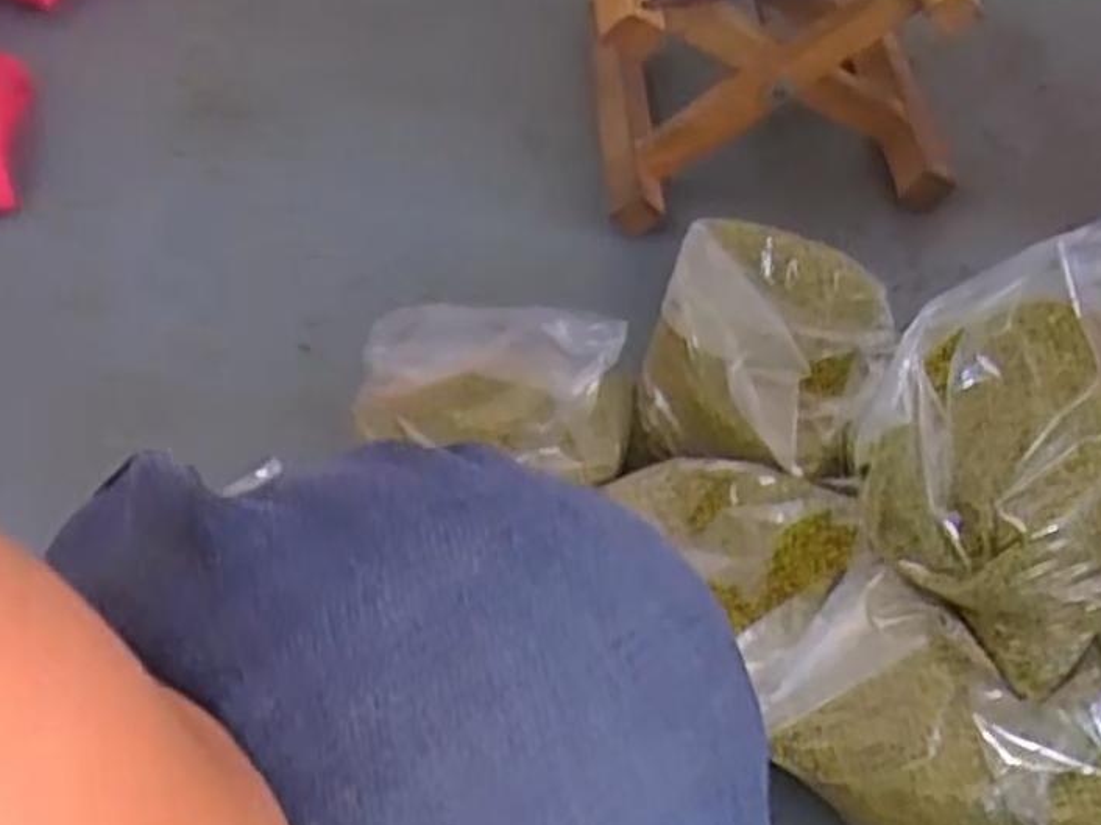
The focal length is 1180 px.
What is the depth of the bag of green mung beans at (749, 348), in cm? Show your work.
Opposite edges: (798, 233), (732, 459)
Actual span ≈ 14.6 cm
Apparent span = sqrt((798 - 732)^2 + (459 - 233)^2) = 235 px
Depth = focal length * actual span / apparent span = 1180 * 14.6 / 235 = 73.3 cm
